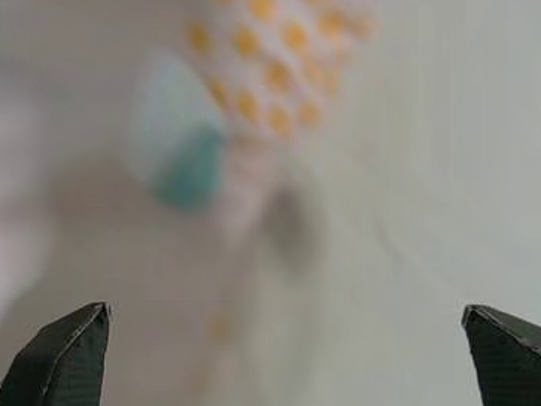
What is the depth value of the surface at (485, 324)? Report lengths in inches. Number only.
3.9
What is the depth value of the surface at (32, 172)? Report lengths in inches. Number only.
5.4
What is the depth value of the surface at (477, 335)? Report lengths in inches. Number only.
3.9
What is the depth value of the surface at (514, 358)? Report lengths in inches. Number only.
3.5
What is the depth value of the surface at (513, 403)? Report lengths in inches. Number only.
3.5
